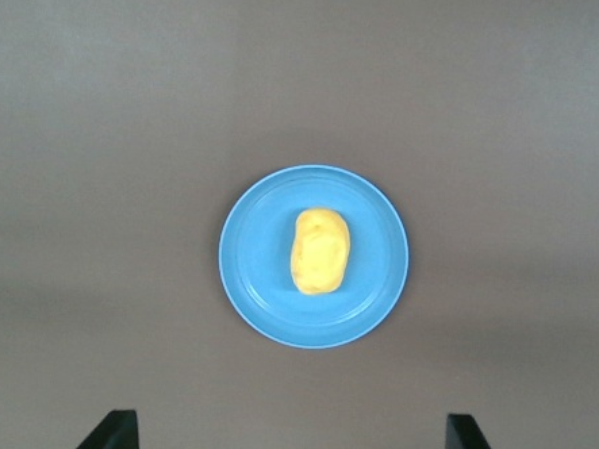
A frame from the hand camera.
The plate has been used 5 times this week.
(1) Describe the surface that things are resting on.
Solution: A plain, matte grey-brown surface
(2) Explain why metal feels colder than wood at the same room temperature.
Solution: Metal conducts heat away from your skin faster than wood does.
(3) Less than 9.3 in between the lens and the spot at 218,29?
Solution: No
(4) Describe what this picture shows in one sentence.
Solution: A lumpy yellow oblong object sits on a round blue plate on a plain grey-brown surface, with two dark gripper tips at the bottom edge.
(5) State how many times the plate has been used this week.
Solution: 5 times
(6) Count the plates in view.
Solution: One
